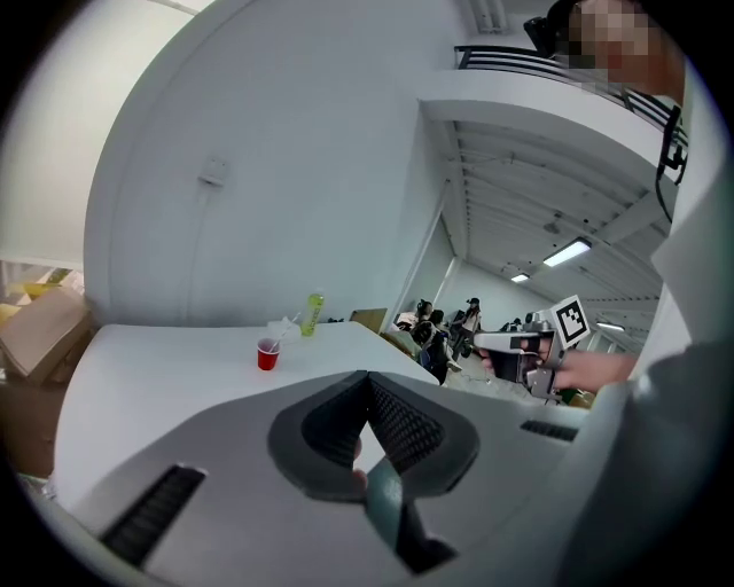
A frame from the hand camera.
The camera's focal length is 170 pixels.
- Is pixel (416,232) further back in the scene than pixel (411,308)? Reply YES or NO.
- NO.
- Is it more than 0.4 m from the camera to pixel (309,227)? Reply YES or NO.
- YES.
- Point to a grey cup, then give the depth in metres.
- I don't see any grey cup in this image.
